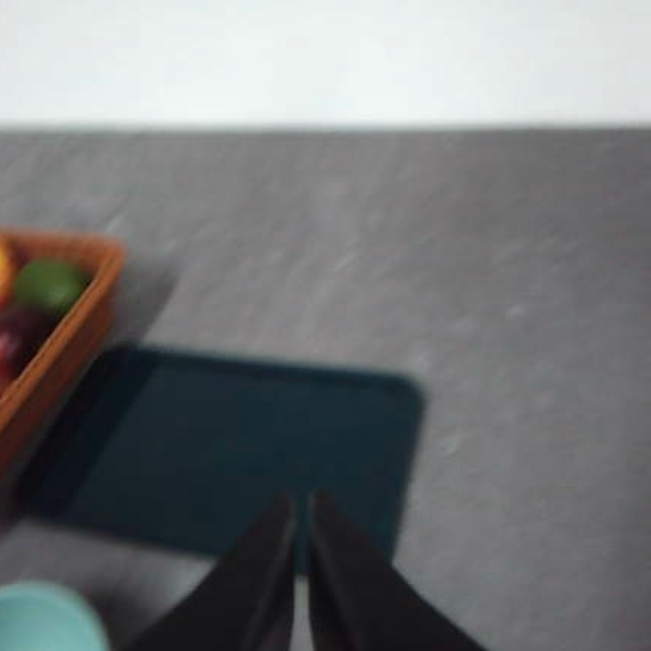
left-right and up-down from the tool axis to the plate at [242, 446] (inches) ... 2 to the left; 6 down
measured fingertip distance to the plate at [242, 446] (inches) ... 14
